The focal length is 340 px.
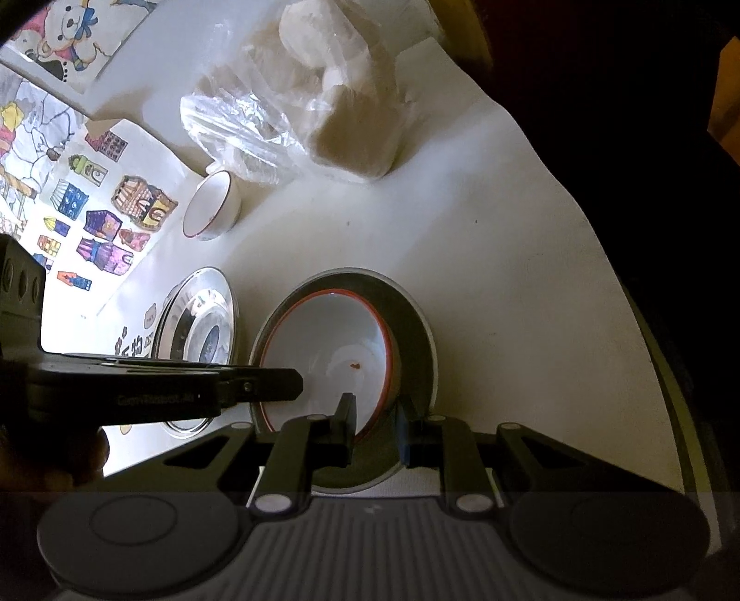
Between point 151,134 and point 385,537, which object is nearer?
point 385,537

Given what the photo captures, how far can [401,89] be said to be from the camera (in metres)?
0.24

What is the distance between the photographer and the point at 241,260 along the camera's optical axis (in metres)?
0.33

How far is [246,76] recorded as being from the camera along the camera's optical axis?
0.665ft

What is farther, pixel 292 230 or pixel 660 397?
pixel 292 230

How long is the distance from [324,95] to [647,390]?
0.925 ft

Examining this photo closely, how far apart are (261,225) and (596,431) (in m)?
0.34

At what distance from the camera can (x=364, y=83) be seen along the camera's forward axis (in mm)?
208

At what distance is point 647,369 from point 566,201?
0.11 meters

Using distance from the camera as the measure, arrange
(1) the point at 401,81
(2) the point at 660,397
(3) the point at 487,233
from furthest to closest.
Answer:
(1) the point at 401,81
(3) the point at 487,233
(2) the point at 660,397

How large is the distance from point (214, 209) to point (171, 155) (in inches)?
4.12

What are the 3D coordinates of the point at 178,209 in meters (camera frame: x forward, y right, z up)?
(0.430, -0.291, 0.168)

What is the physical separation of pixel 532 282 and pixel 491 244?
37mm

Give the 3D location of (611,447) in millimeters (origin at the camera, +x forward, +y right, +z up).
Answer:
(143, 128, -68)

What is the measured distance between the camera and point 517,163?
208 mm

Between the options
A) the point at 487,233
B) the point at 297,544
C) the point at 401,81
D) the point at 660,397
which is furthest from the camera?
the point at 401,81

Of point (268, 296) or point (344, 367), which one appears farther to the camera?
point (268, 296)

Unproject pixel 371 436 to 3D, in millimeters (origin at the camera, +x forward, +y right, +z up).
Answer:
(136, -1, -47)

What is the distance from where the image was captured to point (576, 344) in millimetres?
168

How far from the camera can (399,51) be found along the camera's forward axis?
0.993ft

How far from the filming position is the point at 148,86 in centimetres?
25.5

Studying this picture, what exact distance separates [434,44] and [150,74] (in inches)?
12.67

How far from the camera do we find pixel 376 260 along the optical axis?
24.9 centimetres
